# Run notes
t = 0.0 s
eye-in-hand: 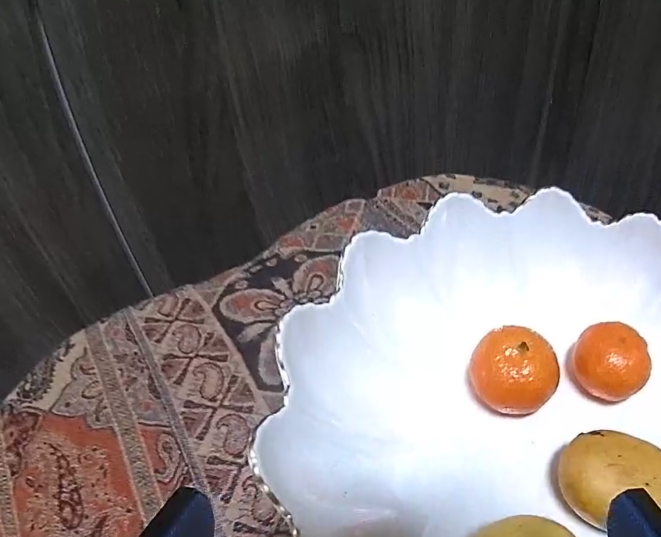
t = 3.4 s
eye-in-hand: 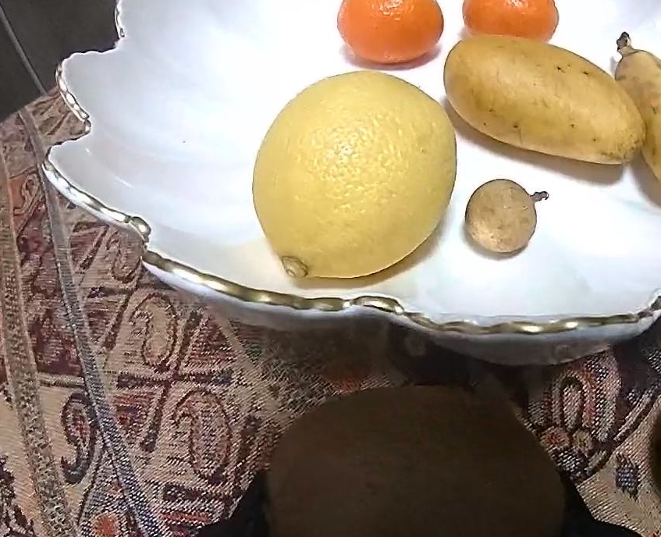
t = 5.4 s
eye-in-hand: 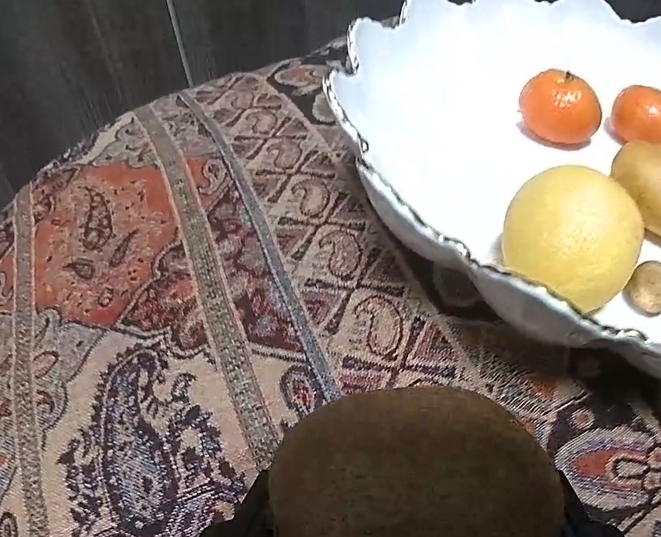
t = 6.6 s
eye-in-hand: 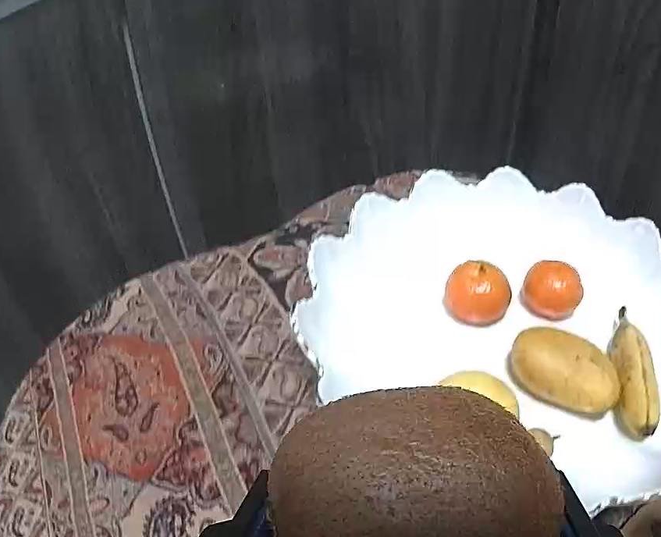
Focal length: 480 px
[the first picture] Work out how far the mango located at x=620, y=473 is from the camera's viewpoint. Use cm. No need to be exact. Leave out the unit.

17

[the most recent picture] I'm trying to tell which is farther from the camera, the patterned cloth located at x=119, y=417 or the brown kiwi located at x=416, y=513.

patterned cloth

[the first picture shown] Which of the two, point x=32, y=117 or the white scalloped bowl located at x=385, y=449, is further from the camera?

point x=32, y=117

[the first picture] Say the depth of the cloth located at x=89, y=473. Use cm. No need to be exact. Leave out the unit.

24

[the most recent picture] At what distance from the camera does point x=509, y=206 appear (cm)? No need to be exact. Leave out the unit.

37

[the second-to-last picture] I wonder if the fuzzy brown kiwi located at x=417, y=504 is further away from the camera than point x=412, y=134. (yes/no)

no

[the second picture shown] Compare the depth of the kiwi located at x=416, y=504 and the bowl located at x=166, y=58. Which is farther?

bowl

